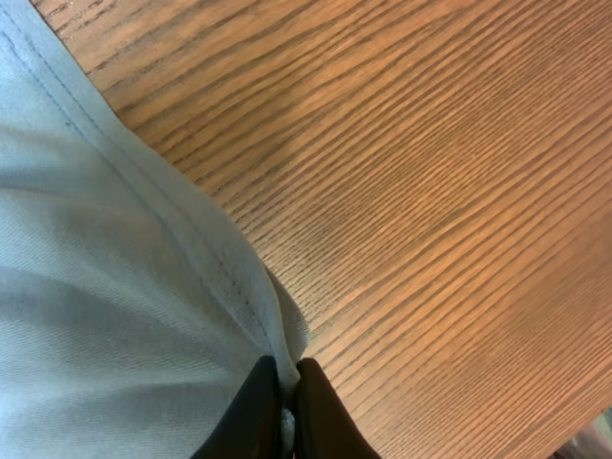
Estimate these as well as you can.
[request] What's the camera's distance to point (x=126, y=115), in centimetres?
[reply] The depth is 16.0 cm.
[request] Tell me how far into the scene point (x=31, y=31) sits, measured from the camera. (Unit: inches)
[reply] Around 5.4 in.
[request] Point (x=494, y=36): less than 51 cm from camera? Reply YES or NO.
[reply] YES
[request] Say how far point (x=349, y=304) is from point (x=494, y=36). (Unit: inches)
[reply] Best guess: 6.1 in.
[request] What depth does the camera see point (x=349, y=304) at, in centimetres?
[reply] About 23.0 cm from the camera.
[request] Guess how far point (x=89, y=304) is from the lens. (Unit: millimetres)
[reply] 162 mm from the camera.
